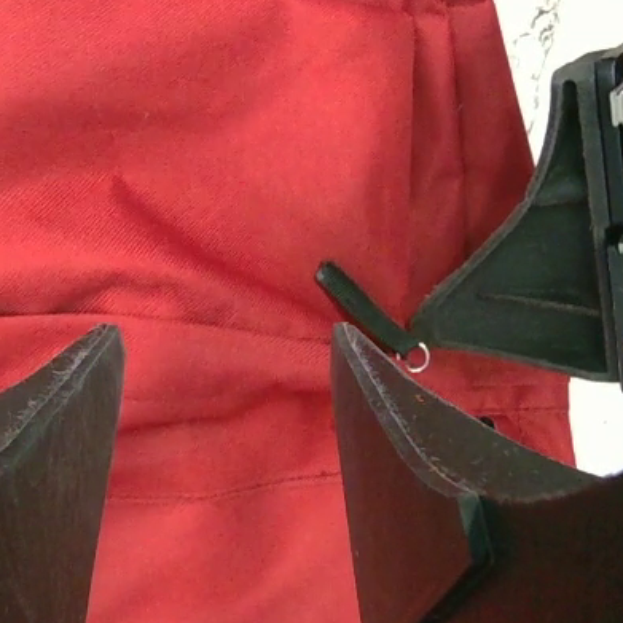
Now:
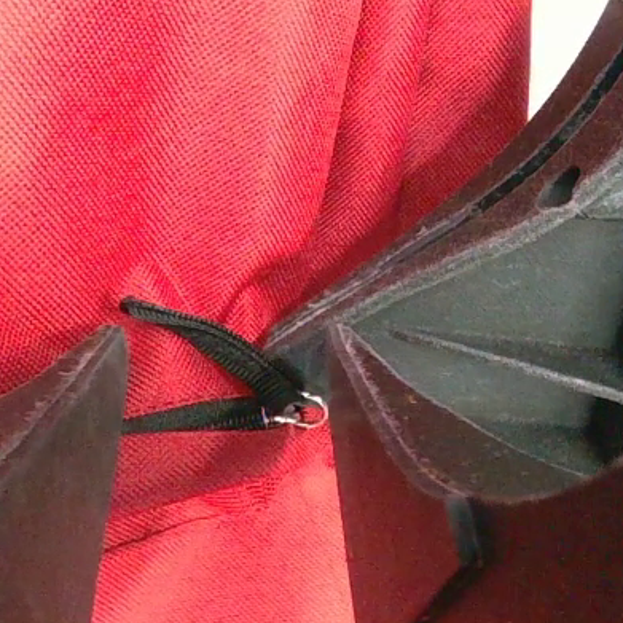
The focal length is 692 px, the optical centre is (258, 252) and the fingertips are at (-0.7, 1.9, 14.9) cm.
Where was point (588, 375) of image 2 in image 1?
[574, 301]
